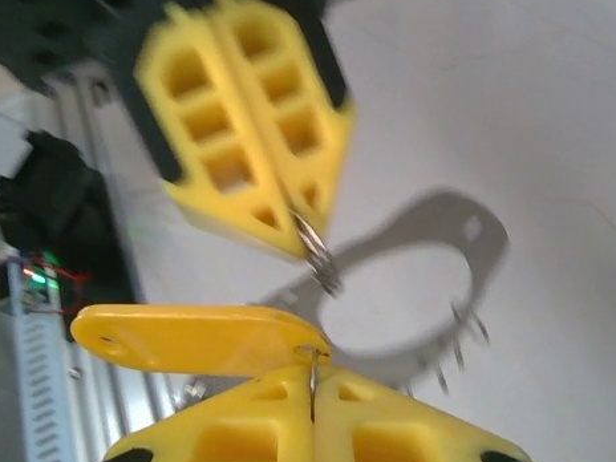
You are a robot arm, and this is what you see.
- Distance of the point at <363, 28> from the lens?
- approx. 654 mm
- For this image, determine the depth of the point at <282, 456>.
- approx. 65 mm
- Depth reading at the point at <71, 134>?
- approx. 640 mm
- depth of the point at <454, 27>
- approx. 627 mm
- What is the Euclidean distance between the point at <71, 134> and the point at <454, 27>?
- approx. 492 mm
